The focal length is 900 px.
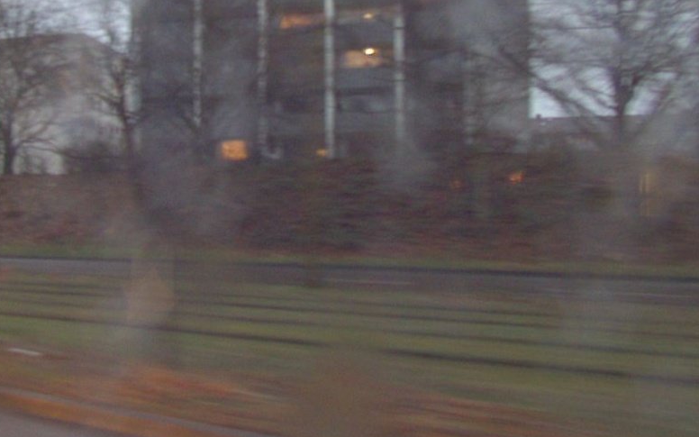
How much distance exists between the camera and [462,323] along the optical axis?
1214 cm

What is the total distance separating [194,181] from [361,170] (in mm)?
7930

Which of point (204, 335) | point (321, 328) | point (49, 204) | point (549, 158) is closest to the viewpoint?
point (204, 335)

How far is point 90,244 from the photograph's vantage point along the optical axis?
3465 centimetres

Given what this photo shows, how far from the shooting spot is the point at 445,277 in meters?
24.6

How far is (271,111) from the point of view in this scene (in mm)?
37932

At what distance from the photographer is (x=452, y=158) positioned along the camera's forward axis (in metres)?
32.6

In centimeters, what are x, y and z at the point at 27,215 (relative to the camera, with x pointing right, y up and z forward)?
(-1462, 12, 3914)

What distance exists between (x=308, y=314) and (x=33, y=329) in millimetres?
3900

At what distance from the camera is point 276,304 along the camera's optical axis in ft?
48.0

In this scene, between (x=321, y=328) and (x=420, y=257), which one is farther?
(x=420, y=257)

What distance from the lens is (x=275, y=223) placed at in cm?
3217

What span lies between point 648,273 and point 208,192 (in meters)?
18.2

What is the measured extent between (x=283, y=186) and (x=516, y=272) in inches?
485

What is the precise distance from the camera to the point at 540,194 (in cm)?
2872

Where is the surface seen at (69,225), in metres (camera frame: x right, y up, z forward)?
(-11.87, -0.32, 36.89)

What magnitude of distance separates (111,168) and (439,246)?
1937 cm

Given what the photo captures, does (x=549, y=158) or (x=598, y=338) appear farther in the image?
(x=549, y=158)

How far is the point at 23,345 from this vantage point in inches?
354

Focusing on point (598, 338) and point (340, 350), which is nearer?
point (340, 350)

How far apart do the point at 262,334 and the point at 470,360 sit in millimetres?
2683

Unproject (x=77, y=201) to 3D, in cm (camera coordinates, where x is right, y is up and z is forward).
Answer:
(-1225, 74, 3929)

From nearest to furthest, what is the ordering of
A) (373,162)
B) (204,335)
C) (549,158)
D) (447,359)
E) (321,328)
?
1. (447,359)
2. (204,335)
3. (321,328)
4. (549,158)
5. (373,162)
